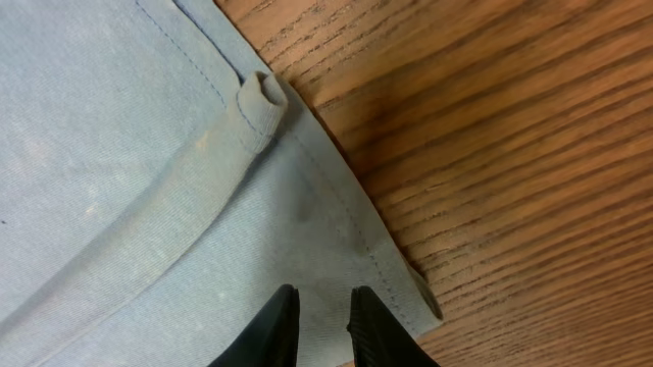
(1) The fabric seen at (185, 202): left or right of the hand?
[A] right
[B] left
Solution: [B] left
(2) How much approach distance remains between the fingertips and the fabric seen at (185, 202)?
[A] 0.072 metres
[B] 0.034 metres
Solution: [B] 0.034 metres
